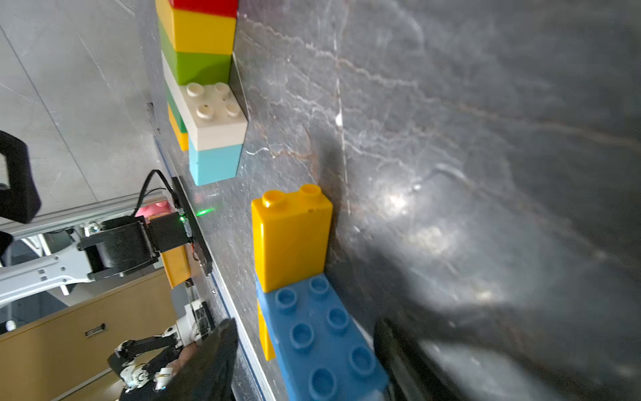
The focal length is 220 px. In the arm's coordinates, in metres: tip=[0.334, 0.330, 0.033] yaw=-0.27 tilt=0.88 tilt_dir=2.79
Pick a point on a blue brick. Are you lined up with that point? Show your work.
Blue brick: at (333, 319)
Spot straight below the gripper: (310, 328)
Offset right in the picture ≈ 0.006 m
Offset up in the picture ≈ 0.004 m
Picture right, in the arm's axes = (cos(yaw), sin(yaw)) = (cos(-0.27), sin(-0.27)) = (0.964, -0.267)
Picture up, in the arm's axes = (-sin(yaw), cos(yaw)) = (0.267, 0.964)
Move = offset right · picture right + offset up · picture up = 0.006 · (0.964, -0.267) + 0.004 · (0.267, 0.964) = (0.007, 0.002) m
Target = tip + move = (0.334, 0.330) + (0.007, 0.002) = (0.341, 0.332) m
Distance to move = √(0.007² + 0.002²) = 0.007 m
Lined up (within 0.02 m)? 0.007 < 0.02, so yes
